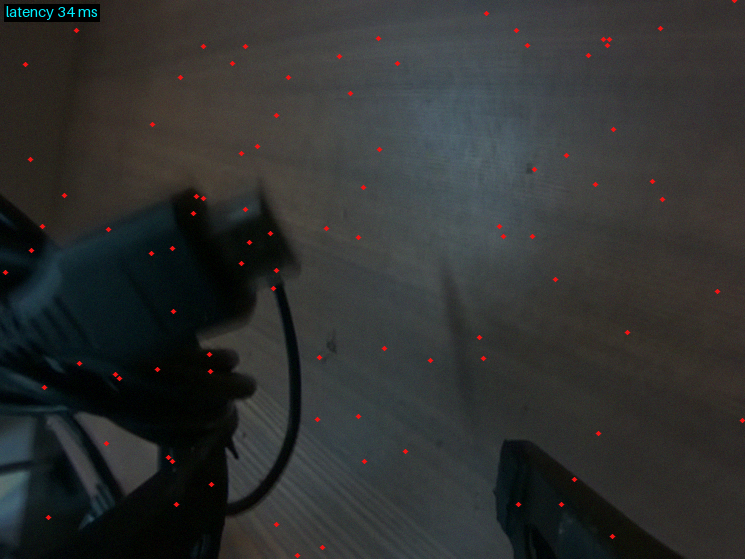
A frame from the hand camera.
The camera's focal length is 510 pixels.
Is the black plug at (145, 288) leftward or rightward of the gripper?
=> left
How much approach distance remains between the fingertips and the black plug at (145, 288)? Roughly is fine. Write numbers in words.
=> three centimetres
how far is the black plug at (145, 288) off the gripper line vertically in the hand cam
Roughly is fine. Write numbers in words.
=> up by two centimetres
